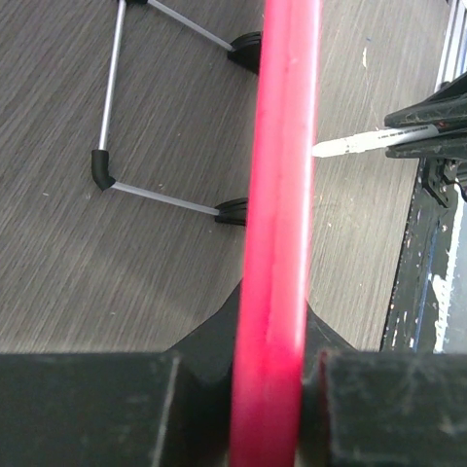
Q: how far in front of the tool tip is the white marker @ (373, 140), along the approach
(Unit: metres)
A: 0.101 m
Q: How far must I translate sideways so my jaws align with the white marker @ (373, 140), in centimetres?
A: 5.7 cm right
